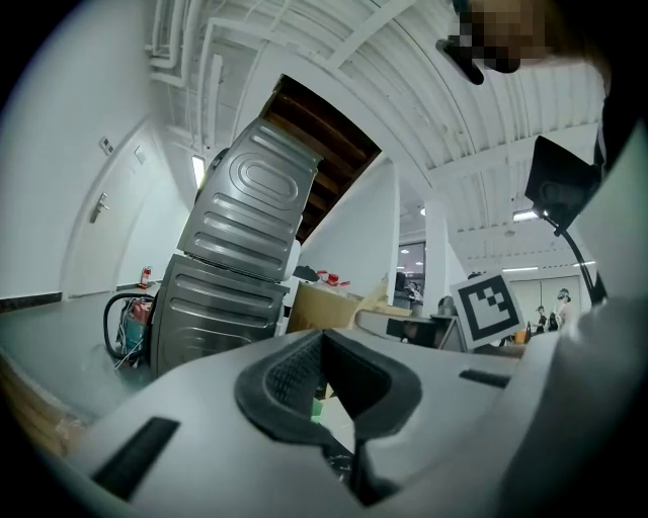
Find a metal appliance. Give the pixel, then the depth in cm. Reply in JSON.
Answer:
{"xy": [242, 263], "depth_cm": 59.4}

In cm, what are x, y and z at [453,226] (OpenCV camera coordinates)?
(267.7, -64.6, 258.1)

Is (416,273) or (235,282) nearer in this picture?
(235,282)

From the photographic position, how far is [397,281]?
4.950 ft

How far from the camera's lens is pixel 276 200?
69.9 cm

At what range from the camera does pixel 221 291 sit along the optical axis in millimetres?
534

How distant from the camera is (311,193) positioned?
1.86m

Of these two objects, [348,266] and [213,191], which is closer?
[213,191]

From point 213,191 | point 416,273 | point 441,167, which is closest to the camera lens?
point 213,191

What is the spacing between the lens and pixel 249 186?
0.62 metres

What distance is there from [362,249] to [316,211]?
94.0cm

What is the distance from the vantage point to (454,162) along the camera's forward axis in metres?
1.36

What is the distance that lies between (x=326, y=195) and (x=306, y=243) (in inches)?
38.41

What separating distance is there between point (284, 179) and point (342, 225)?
126.2 cm

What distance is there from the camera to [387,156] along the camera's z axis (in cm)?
152.5

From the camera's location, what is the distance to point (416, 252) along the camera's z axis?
4.48 metres

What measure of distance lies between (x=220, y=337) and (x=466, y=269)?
6.56 meters

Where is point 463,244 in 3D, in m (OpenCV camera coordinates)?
(3.470, -0.321, 3.022)
